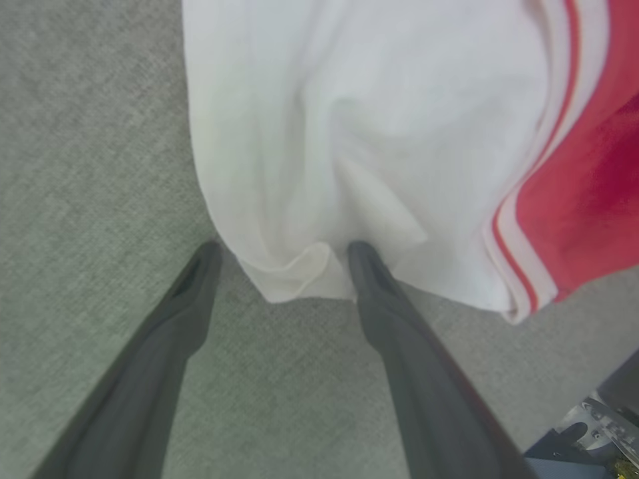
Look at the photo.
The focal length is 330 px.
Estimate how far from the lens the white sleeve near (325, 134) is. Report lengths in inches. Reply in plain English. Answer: The range from the camera to the white sleeve near (325, 134) is 3.6 in.
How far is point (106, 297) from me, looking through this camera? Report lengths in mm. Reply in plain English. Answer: From the lens, point (106, 297) is about 94 mm away.
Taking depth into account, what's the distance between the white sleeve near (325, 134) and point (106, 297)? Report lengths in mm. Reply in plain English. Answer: distance from the white sleeve near (325, 134) to point (106, 297) is roughly 81 mm
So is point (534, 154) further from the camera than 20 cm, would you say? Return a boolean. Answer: false
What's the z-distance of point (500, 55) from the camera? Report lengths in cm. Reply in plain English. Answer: From the viewpoint of this photo, point (500, 55) is 9.5 cm away.
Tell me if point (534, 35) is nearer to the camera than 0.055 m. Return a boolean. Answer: false
